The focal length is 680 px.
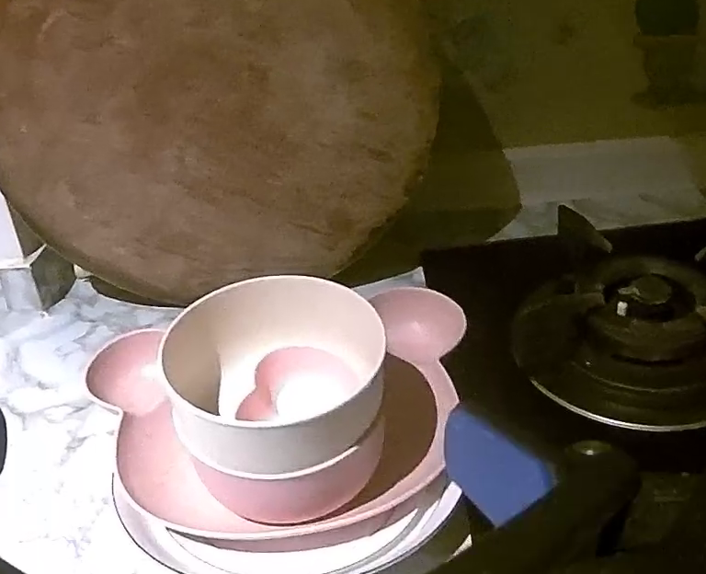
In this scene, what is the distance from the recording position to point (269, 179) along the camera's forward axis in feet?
1.734

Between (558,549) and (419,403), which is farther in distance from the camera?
(419,403)

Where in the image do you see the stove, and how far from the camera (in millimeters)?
(639, 348), 421 millimeters

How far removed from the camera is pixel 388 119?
0.505 metres

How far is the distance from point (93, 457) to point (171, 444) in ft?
0.243

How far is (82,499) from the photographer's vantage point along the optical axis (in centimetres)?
39.4

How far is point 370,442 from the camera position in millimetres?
329

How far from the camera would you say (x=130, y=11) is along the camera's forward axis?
1.482ft

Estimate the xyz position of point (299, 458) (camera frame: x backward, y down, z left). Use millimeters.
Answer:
(-305, 78, 23)

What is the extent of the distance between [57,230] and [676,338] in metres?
0.491

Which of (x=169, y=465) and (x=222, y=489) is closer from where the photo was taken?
(x=222, y=489)

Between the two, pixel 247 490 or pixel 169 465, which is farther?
pixel 169 465

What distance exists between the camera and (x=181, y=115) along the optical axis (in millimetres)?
497

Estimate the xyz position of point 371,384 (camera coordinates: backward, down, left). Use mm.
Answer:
(-312, 44, -9)

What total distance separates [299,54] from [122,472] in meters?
0.311

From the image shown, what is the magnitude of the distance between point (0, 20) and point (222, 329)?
31.1 cm

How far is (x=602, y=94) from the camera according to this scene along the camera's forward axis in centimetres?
66.0

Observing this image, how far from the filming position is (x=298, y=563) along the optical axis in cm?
32.5
